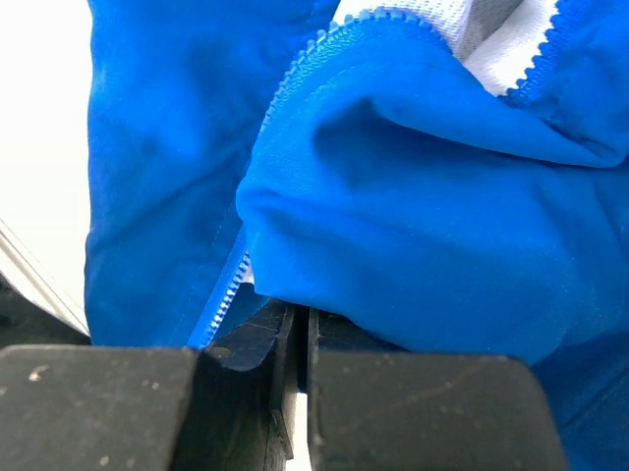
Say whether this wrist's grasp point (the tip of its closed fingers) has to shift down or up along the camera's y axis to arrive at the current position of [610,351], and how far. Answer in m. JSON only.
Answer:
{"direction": "down", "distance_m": 0.021}

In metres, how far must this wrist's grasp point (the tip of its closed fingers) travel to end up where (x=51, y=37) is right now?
0.259

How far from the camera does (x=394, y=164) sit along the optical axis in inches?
4.58

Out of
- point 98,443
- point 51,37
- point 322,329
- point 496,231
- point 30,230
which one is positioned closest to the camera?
point 98,443

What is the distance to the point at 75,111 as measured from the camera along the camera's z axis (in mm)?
262

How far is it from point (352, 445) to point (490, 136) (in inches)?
4.15

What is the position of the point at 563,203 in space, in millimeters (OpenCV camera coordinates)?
(76, -9, 121)

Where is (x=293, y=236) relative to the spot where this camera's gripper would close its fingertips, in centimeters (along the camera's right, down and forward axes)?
(-0.3, -1.8, -3.6)

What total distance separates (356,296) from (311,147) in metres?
0.045

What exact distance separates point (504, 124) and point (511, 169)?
0.055ft

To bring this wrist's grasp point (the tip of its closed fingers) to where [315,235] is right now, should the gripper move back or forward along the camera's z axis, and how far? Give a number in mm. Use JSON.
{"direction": "back", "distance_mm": 36}

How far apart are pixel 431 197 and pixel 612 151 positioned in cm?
5.7

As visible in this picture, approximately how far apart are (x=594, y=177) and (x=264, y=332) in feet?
0.366

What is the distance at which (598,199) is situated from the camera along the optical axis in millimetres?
121

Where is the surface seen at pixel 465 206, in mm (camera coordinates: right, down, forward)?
(43, -8, 116)

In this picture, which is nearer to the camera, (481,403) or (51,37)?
(481,403)

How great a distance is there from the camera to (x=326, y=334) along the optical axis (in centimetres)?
8.6

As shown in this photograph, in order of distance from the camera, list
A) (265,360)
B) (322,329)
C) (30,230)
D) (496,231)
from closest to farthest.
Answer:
(265,360)
(322,329)
(496,231)
(30,230)

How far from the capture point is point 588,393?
0.129 meters

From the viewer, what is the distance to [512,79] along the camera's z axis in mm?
122

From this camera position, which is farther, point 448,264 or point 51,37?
point 51,37

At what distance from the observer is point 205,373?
0.116ft

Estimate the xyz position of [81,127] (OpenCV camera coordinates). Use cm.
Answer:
(-16.6, -7.2, 26.1)

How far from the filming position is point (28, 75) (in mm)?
286

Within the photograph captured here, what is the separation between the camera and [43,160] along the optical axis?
300 mm

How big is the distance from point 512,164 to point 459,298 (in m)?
0.047

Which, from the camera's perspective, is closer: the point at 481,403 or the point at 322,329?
the point at 481,403
